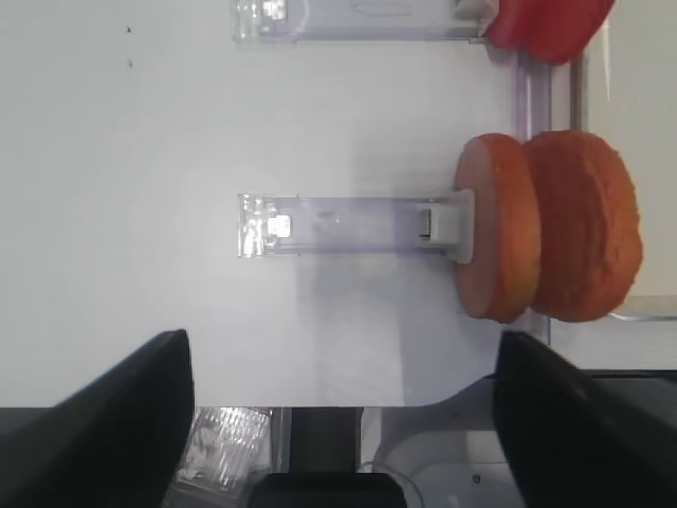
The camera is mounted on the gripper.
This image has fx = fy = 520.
The spot at pixel 190,254 is how far from the camera, in mm? Just the number.
313

Could you estimate how far the spot at pixel 60,337 is from the camera, in mm? Just the number.
313

From where this photo was taken, how far away is the spot at pixel 656,71, in mm? Just the number.
317

camera distance: the spot at pixel 640,193 less than the spot at pixel 593,217?
No.

